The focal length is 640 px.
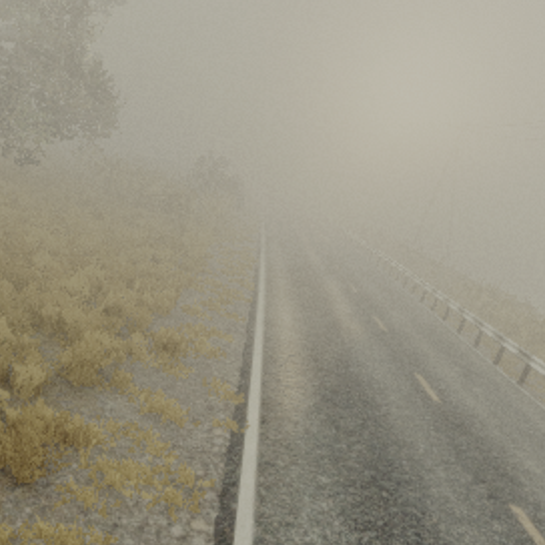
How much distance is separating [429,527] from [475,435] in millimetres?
4478

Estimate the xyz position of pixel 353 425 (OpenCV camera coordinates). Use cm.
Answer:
(119, 237, 977)

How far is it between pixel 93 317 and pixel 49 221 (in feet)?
25.4

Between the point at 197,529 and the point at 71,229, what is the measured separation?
13.6 metres

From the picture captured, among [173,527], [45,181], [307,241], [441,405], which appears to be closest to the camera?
[173,527]

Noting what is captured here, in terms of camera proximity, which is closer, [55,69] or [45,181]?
[55,69]

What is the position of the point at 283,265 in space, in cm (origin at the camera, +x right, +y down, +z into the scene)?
(31, -16, 2569)

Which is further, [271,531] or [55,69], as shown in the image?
[55,69]

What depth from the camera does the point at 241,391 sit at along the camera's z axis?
395 inches

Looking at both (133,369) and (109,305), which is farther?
(109,305)

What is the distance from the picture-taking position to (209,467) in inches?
286

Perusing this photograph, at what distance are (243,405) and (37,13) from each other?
1986 centimetres

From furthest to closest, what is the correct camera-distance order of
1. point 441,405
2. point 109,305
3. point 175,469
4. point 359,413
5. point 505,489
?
point 441,405
point 109,305
point 359,413
point 505,489
point 175,469

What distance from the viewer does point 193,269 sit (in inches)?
743

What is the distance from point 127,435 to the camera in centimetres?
730

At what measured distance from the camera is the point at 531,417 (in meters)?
14.4

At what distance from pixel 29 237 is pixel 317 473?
30.9 feet

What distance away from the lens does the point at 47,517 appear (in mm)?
5299

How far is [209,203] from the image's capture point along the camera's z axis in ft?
99.9

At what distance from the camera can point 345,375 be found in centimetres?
1243

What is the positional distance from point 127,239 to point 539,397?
1197 cm
